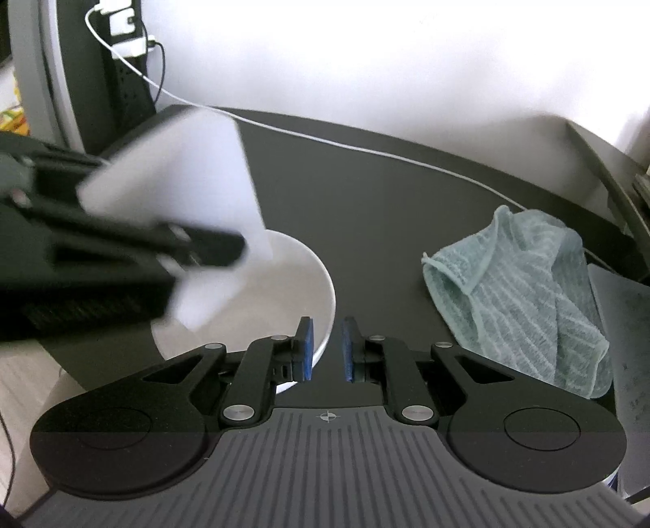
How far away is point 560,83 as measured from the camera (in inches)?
10.83

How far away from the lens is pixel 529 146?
36.0 cm

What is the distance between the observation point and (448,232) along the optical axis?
0.30 metres

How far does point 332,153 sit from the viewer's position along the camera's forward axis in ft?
1.26

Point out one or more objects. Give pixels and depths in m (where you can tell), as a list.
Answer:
- white cable (365, 150)
- sponge (183, 202): 0.109 m
- white bowl (300, 267): 0.176 m
- blue-green cloth (524, 293): 0.242 m
- dark table (406, 211): 0.317 m

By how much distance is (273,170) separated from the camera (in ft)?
1.14

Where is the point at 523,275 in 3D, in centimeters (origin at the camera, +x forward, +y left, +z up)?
(25.5, -19.0, -1.5)

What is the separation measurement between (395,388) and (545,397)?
3.9cm

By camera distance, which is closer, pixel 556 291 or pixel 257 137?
pixel 556 291

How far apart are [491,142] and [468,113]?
0.190 feet

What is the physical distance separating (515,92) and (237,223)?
41.5 centimetres

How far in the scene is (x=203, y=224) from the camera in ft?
0.40

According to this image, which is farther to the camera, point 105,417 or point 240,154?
point 240,154

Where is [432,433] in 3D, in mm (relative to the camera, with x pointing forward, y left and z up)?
(49, -20, -34)

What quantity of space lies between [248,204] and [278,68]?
387 millimetres

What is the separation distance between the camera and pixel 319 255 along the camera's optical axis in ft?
0.88

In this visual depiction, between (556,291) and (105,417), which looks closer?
(105,417)

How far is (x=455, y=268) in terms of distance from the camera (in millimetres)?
243
